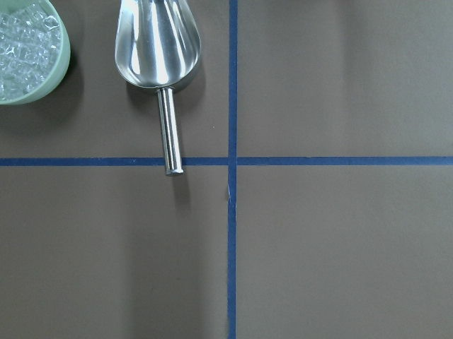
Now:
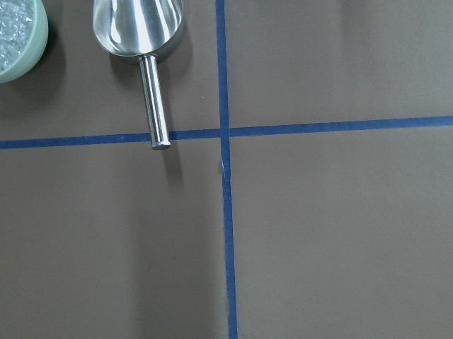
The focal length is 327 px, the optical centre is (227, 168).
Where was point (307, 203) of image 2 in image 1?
[307, 231]
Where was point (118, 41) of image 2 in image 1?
[138, 72]
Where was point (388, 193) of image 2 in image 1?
[382, 226]
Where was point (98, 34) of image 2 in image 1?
[119, 65]
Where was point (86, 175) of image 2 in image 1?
[97, 195]
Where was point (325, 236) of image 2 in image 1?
[322, 263]
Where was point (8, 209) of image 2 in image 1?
[18, 224]
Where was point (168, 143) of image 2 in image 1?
[181, 170]
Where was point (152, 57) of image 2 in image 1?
[169, 89]
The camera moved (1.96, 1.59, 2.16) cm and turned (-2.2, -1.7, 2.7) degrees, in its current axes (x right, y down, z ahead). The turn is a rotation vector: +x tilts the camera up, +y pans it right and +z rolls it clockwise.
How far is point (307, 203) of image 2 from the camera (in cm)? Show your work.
Match in image 1: (307, 231)
Lens distortion: small
Corrected for the turn = (307, 231) rotated by (2.2, 1.7, -2.7) degrees = (319, 214)
Disparity in x = 319 - 307 = 12 px
Pixels from centre = 319 - 227 = 92 px
Depth = (focal length * move right - pixels from centre * move ahead) / disparity = (327 * 1.96 - 92 * 2.16) / 12 = (640.92 - 198.72) / 12 = 442.2 / 12 = 36.9 cm
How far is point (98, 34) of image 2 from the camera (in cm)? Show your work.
Match in image 1: (119, 65)
Lens distortion: small
Corrected for the turn = (119, 65) rotated by (2.2, 1.7, -2.7) degrees = (123, 57)
Disparity in x = 123 - 98 = 25 px
Pixels from centre = 123 - 227 = -104 px
Depth = (focal length * move right - pixels from centre * move ahead) / disparity = (327 * 1.96 - (-104) * 2.16) / 25 = (640.92 - (-224.64)) / 25 = 865.56 / 25 = 34.6 cm
